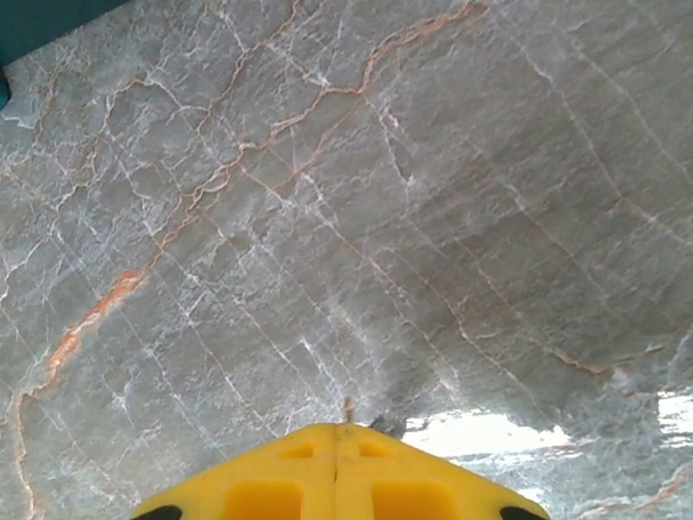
- What's the depth of point 232,136 in this frame? [centimetres] Number only.
= 12.9
- Farther one, point 418,266 or point 97,519?
= point 97,519
- From the thin pale grey metal key near 349,410, how far is point 530,121? [centimetres] Number only.
= 7.9
